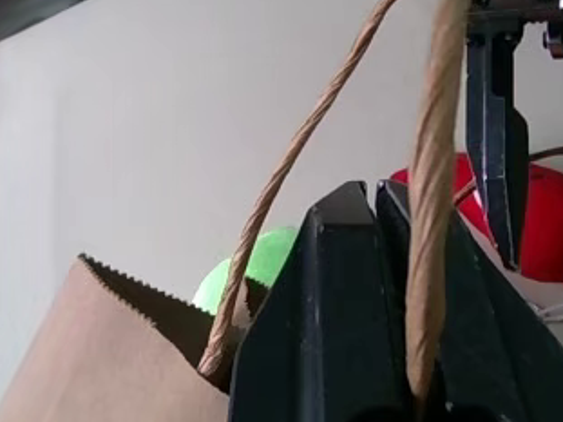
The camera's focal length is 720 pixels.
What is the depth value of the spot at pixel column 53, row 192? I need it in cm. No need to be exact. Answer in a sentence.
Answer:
Looking through the camera, the spot at pixel column 53, row 192 is about 47 centimeters away.
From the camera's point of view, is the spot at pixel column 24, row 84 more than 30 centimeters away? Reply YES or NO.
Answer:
YES
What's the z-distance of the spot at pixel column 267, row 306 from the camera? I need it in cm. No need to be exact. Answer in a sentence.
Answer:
The spot at pixel column 267, row 306 appears at a camera distance of 7 centimeters.
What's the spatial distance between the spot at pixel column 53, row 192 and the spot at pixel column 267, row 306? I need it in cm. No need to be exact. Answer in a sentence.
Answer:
A string stretched from the spot at pixel column 53, row 192 to the spot at pixel column 267, row 306 would measure 42 centimeters.
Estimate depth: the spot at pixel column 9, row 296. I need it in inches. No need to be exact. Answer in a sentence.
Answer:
The depth of the spot at pixel column 9, row 296 is 16 inches.
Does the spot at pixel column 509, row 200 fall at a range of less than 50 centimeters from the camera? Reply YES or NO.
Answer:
YES
